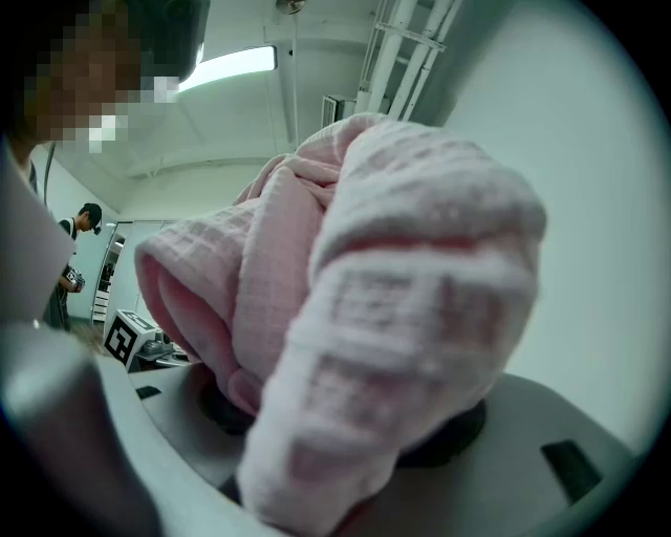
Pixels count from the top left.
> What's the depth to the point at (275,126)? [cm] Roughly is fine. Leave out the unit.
160
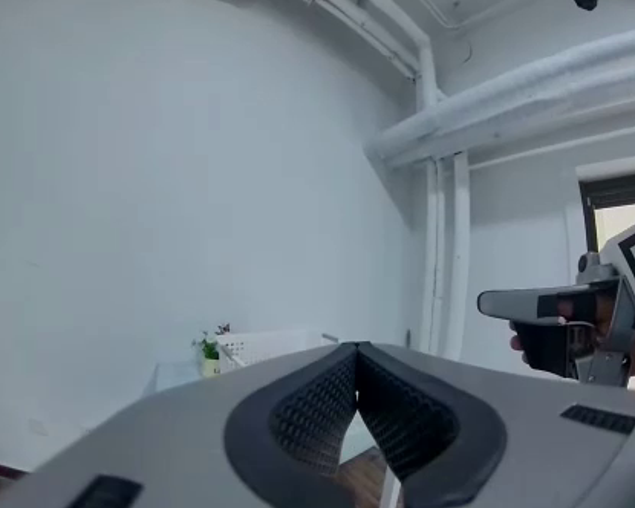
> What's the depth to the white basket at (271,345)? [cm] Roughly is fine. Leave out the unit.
79
